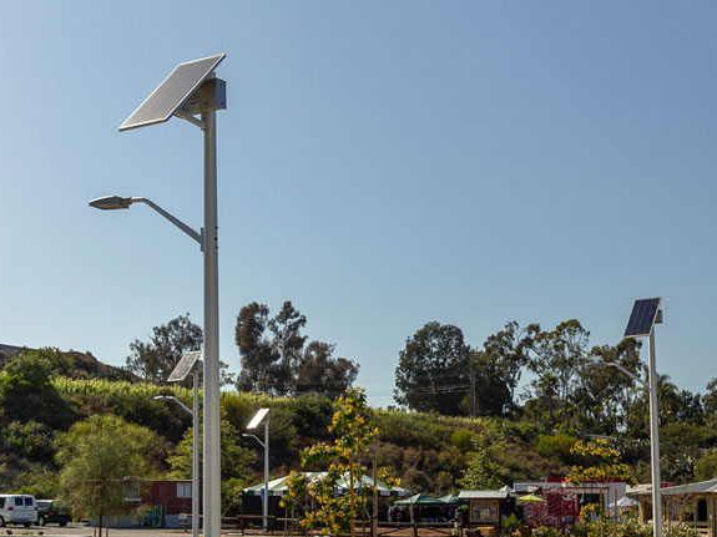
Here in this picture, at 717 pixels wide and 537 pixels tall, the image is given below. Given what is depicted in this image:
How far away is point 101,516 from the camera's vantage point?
31.0m

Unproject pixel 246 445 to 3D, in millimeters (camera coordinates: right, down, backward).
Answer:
(-8802, 13913, -79854)

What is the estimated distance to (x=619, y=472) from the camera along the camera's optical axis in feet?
70.5

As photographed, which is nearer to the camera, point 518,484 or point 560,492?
point 560,492

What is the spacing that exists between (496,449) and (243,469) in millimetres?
20279

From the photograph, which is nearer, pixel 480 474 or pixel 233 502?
pixel 233 502

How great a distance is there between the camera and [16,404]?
75716 mm

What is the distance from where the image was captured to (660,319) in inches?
881

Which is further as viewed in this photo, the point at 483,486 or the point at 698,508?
the point at 483,486

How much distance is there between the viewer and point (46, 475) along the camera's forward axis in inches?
2586

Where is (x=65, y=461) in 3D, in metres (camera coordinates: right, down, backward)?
(-11.79, 7.78, -41.08)

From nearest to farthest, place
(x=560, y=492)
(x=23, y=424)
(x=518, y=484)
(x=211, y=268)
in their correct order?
(x=211, y=268), (x=560, y=492), (x=518, y=484), (x=23, y=424)

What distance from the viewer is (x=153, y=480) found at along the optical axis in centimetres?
5742

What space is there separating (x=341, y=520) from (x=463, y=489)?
5175 cm

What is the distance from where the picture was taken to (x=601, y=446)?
850 inches

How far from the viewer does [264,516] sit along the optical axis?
46.2m

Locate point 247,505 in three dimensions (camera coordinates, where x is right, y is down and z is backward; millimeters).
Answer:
(-6459, 13809, -59163)

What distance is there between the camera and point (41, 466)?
224 feet

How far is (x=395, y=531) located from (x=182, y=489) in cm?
1256

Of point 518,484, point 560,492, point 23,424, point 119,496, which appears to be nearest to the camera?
point 119,496

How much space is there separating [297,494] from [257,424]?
20.3 m

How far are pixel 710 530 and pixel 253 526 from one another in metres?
23.5

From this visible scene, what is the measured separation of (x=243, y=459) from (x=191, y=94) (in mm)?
50028
